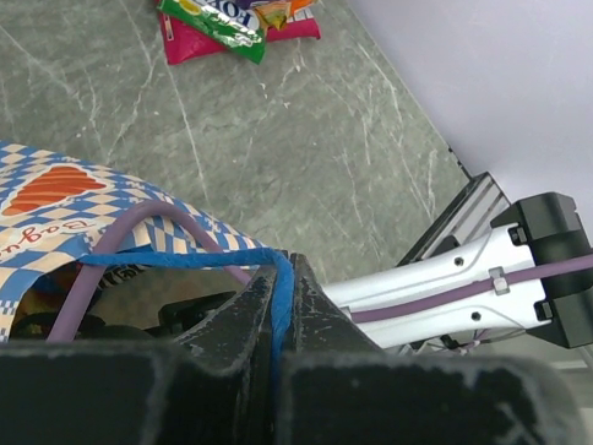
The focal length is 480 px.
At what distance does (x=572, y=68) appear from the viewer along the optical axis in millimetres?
690

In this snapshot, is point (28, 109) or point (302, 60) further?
point (302, 60)

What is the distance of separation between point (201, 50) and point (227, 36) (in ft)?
0.13

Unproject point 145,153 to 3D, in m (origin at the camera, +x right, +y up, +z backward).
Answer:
(-0.170, 0.077, -0.541)

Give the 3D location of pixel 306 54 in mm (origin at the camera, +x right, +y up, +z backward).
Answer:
(16, 257, -725)

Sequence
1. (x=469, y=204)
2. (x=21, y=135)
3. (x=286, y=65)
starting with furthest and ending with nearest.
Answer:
1. (x=469, y=204)
2. (x=286, y=65)
3. (x=21, y=135)

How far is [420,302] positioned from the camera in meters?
0.29

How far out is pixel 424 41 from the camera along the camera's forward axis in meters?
0.82

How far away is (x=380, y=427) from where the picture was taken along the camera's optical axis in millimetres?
35

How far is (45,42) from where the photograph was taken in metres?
0.52

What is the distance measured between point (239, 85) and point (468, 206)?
17.49 inches

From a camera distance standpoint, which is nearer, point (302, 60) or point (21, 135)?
point (21, 135)

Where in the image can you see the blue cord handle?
(282, 298)

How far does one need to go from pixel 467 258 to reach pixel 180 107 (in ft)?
1.36

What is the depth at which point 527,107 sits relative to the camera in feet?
2.51

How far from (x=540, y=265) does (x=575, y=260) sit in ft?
0.07

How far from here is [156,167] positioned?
0.54 meters

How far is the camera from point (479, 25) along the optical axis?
74.3cm
